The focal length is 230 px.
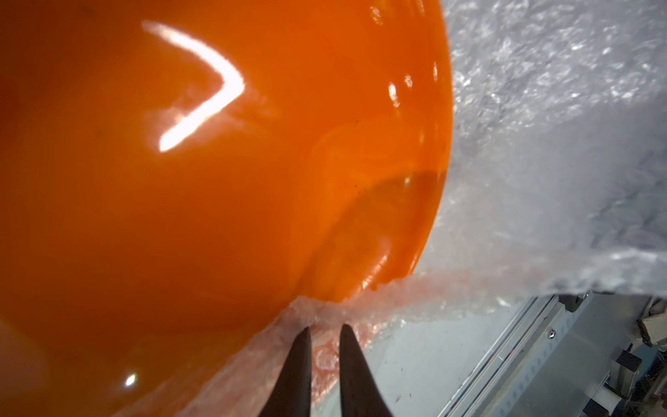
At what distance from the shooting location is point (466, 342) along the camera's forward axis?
0.557ft

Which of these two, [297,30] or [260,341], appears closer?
[297,30]

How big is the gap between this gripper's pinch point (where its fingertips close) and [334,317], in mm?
7

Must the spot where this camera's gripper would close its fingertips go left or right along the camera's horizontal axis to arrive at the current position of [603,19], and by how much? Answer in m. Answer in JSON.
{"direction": "right", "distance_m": 0.129}

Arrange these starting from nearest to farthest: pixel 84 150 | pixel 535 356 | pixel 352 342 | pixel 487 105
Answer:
pixel 84 150, pixel 352 342, pixel 487 105, pixel 535 356

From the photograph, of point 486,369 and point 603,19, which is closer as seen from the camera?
point 603,19

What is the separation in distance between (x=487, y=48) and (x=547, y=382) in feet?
1.23

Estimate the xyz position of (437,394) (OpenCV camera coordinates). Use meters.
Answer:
(0.078, 0.129, 0.169)

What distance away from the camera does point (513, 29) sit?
9.5 centimetres

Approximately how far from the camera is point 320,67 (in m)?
0.07

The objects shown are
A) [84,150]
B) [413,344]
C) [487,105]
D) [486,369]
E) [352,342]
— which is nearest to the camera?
[84,150]

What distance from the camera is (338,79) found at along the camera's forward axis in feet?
0.23

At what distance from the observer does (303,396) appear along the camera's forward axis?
2.56 inches

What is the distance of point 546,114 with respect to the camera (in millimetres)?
116

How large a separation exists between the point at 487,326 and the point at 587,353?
0.29 metres

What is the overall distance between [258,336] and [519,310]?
0.22 metres

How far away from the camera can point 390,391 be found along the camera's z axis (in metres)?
0.14

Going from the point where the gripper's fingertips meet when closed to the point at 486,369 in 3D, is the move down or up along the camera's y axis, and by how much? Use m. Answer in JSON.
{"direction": "down", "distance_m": 0.079}

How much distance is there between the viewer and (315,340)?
0.321 feet

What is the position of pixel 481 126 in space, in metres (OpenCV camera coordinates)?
(0.070, -0.034, 0.109)

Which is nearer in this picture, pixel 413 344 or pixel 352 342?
pixel 352 342

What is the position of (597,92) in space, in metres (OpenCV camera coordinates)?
(0.138, -0.054, 0.120)

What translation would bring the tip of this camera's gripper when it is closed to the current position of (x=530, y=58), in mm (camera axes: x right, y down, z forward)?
(86, -110, 5)

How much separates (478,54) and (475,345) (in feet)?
0.61

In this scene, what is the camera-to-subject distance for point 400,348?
0.14 meters

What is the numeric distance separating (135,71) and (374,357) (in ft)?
0.50

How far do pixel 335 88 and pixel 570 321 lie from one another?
355 millimetres
